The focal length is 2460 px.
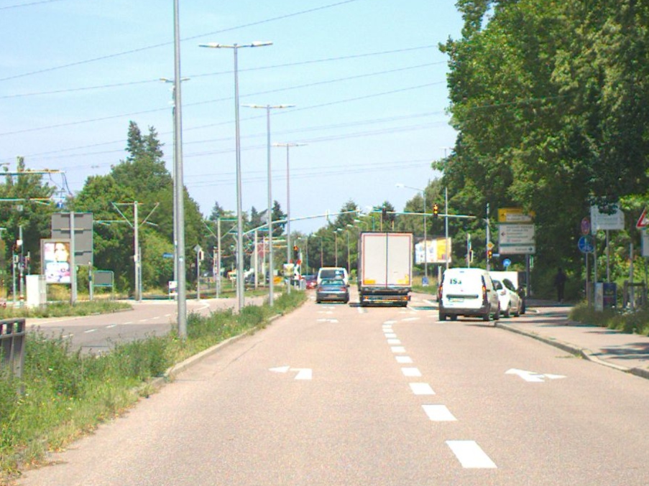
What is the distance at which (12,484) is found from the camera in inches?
662

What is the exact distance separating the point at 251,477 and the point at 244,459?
70.0 inches

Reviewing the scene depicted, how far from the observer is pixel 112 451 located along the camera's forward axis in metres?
20.4

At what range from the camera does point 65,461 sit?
1927cm

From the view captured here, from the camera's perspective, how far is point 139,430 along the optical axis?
23237 millimetres

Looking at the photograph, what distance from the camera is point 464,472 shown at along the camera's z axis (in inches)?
732

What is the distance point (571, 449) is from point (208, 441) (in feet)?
10.4

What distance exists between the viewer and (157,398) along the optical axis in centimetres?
2827

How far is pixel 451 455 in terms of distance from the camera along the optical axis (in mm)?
20194

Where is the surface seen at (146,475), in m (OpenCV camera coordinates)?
(-1.31, 1.70, 18.08)

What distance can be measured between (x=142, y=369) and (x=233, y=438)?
9.88m

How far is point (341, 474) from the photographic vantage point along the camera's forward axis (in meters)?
18.3

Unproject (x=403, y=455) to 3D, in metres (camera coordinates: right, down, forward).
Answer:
(0.66, 1.75, 20.40)

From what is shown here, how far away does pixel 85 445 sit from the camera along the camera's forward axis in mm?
21011

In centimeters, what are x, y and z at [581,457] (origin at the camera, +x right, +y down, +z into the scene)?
(211, 175, 2010)
